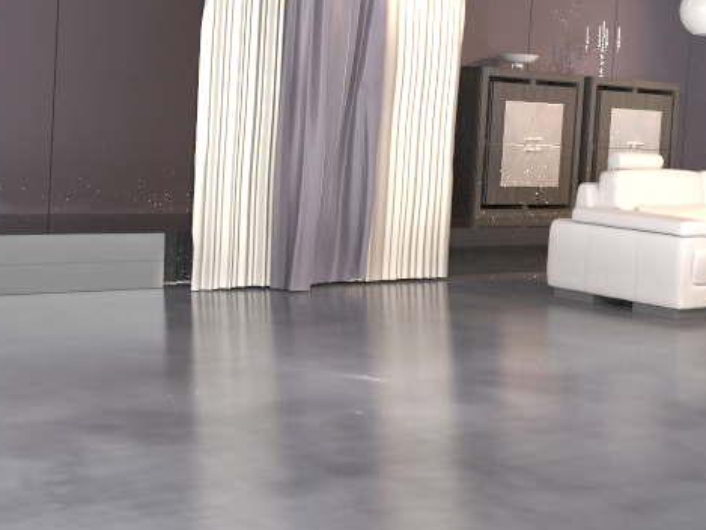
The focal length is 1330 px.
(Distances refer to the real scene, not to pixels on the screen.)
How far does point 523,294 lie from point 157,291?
85.8 inches

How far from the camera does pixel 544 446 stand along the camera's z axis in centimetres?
423

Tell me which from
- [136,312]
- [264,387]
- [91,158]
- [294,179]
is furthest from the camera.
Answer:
[91,158]

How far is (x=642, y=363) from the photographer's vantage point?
19.0 ft

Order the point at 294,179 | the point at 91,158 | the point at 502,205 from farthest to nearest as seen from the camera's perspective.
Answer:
the point at 502,205
the point at 91,158
the point at 294,179

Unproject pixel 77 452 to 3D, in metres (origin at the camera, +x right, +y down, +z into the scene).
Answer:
(-0.78, 0.53, 3.79)

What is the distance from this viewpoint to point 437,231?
323 inches

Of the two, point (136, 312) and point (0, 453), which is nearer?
point (0, 453)

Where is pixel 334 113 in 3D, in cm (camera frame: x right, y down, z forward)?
(-10, -85, 741)

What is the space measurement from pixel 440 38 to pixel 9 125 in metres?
2.62

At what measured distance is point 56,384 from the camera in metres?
4.64

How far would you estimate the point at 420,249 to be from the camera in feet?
26.7

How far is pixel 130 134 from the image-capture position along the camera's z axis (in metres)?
8.07

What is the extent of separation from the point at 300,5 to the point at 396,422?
134 inches

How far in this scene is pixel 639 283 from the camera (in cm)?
732

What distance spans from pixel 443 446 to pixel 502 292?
379cm

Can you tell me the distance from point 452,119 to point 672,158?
130 inches

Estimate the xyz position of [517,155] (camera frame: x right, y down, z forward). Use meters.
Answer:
(1.19, -0.79, 9.68)

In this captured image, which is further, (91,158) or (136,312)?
(91,158)

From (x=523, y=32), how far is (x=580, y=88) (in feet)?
2.01

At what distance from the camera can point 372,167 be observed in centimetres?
759

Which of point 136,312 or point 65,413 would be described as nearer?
point 65,413

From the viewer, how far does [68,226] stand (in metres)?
7.15
